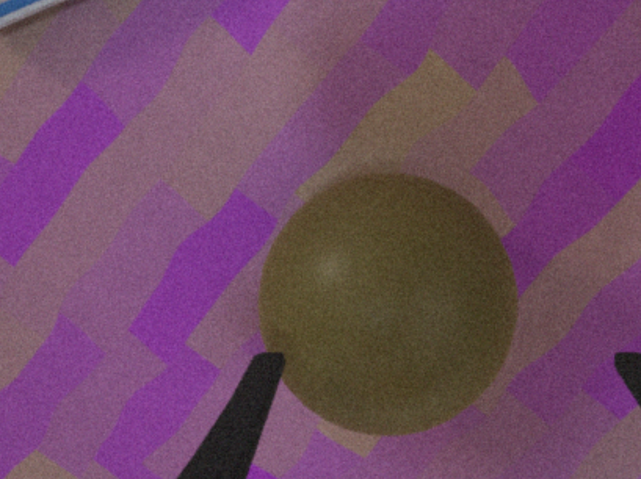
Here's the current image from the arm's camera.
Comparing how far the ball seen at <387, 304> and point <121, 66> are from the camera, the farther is point <121, 66>.
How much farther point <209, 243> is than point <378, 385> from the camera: 67 millimeters.
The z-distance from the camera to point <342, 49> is 178 millimeters.
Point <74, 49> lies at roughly 190 millimeters from the camera.
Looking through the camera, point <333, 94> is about 182 millimeters away.
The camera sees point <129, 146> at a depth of 196 millimeters.
